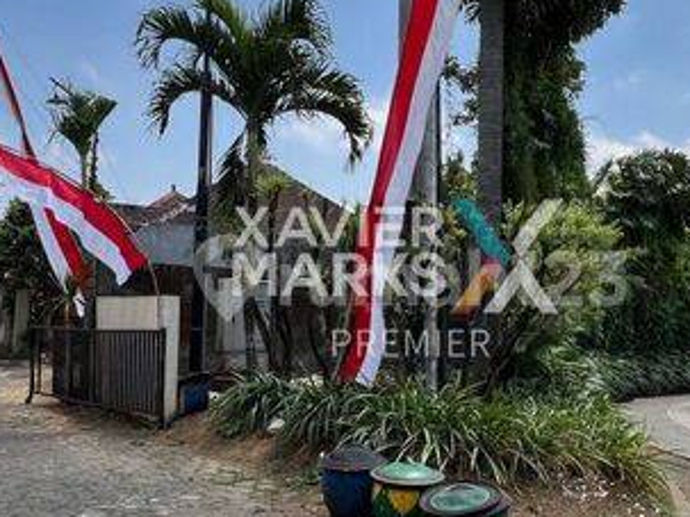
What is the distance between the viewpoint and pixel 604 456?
19.0ft

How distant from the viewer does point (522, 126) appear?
1198 centimetres

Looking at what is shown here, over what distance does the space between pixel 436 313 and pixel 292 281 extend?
230 cm

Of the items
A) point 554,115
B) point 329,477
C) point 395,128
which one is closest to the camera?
point 329,477

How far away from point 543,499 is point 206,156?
6211 mm

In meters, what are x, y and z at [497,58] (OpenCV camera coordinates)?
(2.29, -2.97, 10.49)

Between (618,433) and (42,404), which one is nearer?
(618,433)

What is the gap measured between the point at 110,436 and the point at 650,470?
5.83m

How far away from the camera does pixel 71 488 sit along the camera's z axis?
6.03 meters

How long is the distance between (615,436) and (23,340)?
64.2 feet

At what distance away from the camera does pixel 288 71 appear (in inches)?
360

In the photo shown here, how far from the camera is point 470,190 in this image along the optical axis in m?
11.0

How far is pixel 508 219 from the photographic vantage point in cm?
890

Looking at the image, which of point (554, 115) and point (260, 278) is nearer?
point (260, 278)

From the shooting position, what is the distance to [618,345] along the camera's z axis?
49.5ft

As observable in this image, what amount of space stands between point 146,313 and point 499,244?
4.43m

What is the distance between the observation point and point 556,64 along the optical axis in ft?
42.0

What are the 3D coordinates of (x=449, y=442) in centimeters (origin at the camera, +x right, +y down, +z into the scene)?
(88, 153, 583)

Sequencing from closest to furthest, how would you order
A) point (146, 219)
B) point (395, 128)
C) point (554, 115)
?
point (395, 128) < point (554, 115) < point (146, 219)

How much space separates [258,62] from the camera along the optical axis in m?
8.97

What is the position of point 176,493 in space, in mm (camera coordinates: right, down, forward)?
(-1343, 1904, 5900)

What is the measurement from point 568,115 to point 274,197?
725 cm
